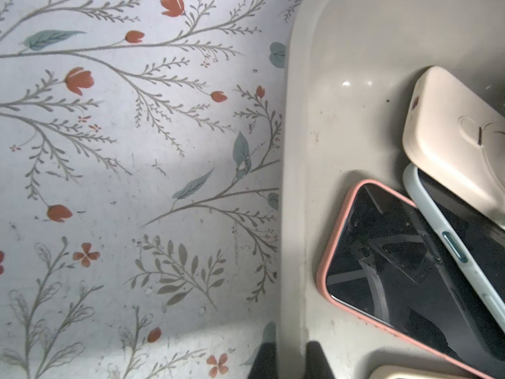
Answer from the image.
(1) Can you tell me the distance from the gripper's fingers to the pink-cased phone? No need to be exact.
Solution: ~5 cm
